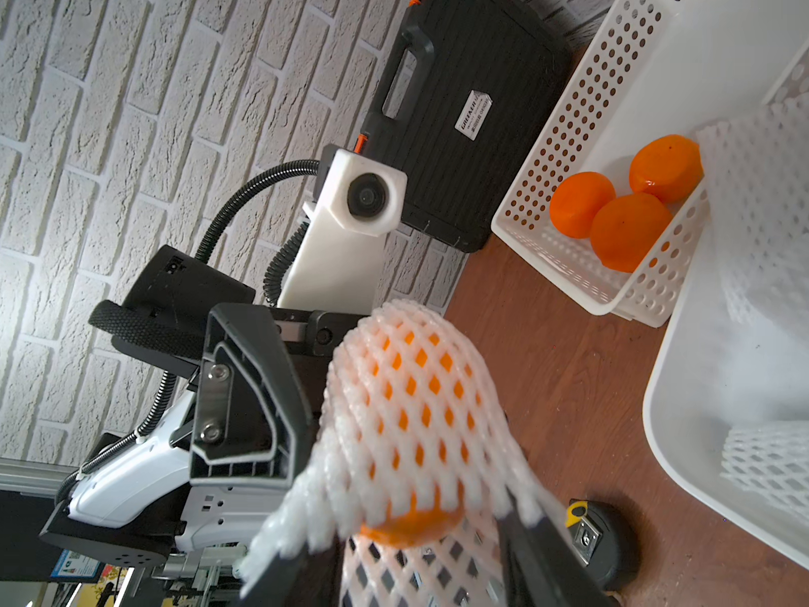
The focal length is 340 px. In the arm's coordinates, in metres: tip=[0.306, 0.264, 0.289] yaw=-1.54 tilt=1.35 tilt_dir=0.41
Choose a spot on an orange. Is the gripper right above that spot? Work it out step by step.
Orange: at (585, 191)
Going straight down, the gripper lands at: (775, 541)
Gap right in the image ≈ -0.018 m
Gap up in the image ≈ 0.311 m
Image right, in the arm's axes = (cos(yaw), sin(yaw)) = (cos(-1.54), sin(-1.54)) = (0.031, -1.000)
Image up, in the arm's axes = (-sin(yaw), cos(yaw)) = (1.000, 0.031)
Move = gap right · image right + gap up · image up = -0.018 · (0.031, -1.000) + 0.311 · (1.000, 0.031) = (0.310, 0.028) m
New position = tip + move = (0.306, 0.264) + (0.310, 0.028) = (0.616, 0.292) m
Distance to move = √(0.310² + 0.028²) = 0.311 m
Lined up (within 0.02 m)? 0.311 ≥ 0.02, so no
